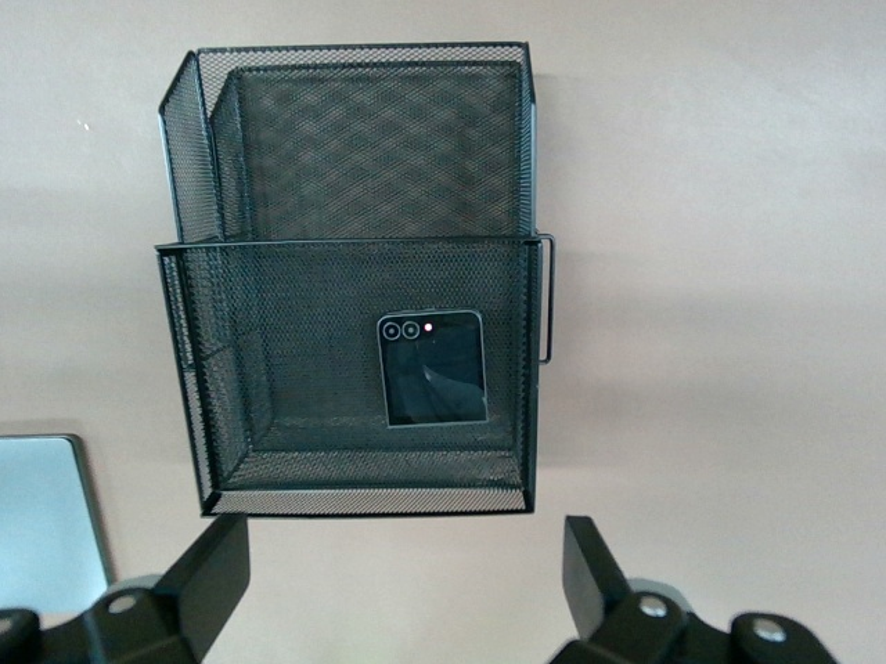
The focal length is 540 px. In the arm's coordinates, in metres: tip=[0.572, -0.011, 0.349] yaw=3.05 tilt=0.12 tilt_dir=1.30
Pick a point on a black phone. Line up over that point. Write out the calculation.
Black phone: at (429, 349)
Where the gripper would land: (434, 349)
Offset right in the image ≈ -0.003 m
Offset up in the image ≈ 0.000 m
Image right, in the arm's axes = (cos(yaw), sin(yaw)) = (cos(3.05), sin(3.05)) = (-0.996, 0.091)
Image up, in the arm's axes = (-sin(yaw), cos(yaw)) = (-0.091, -0.996)
Move = offset right × image right + offset up × image up = -0.003 × (-0.996, 0.091) + 0.000 × (-0.091, -0.996) = (0.003, 0.000) m
Target = tip + move = (0.572, -0.011) + (0.003, 0.000) = (0.575, -0.011) m
Length of the move = √(0.003² + 0.000²) = 0.003 m
Lined up before the move (within 0.02 m)? 0.003 < 0.02, so yes
